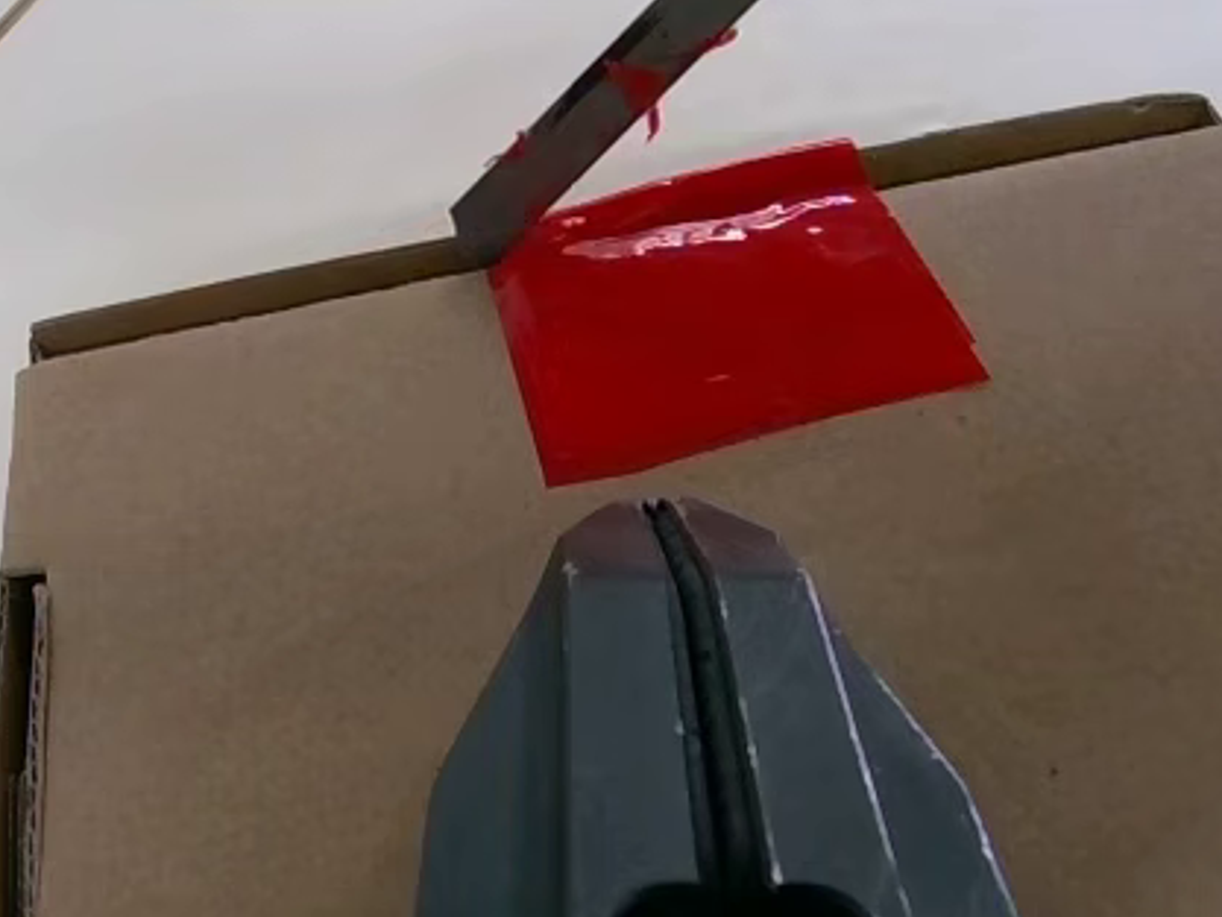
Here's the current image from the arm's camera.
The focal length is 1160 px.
Checking the red tape at (693,314) against the box at (1173,572), the farther from the camera turns out to be the red tape.
Edge to edge, the red tape at (693,314) spans 1.8in.
